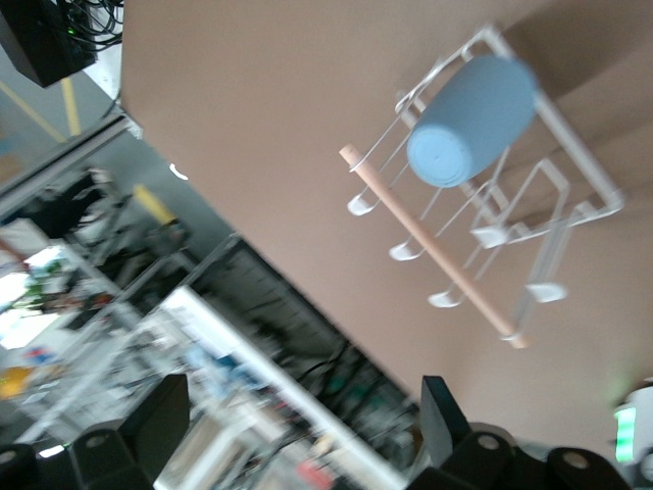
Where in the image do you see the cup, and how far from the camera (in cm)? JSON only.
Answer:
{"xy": [471, 120], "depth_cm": 27.7}

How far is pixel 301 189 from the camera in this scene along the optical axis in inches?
27.86

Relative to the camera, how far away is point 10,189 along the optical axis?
75.6cm

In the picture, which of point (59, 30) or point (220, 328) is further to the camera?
point (220, 328)

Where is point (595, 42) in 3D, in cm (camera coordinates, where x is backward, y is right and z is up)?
(-32.4, 22.0, 17.1)

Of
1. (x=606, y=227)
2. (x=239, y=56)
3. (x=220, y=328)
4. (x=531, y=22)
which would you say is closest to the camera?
(x=531, y=22)

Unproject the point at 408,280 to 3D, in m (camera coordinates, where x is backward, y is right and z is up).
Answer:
(-0.720, 0.143, -0.056)

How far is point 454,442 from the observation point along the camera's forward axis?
4.50 inches

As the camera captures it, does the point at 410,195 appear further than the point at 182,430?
Yes

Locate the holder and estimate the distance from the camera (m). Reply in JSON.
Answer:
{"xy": [588, 173], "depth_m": 0.400}

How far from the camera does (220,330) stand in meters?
1.98

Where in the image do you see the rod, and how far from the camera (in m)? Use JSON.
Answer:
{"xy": [428, 246], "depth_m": 0.344}

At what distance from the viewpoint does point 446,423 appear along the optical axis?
0.12 meters

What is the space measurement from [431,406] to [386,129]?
430mm

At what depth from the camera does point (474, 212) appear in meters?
0.53

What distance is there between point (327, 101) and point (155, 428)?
48.6 cm

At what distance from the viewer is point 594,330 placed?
549mm

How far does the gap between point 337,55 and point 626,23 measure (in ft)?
0.93

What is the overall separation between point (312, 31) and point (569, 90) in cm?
28.6

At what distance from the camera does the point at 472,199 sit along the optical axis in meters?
0.50
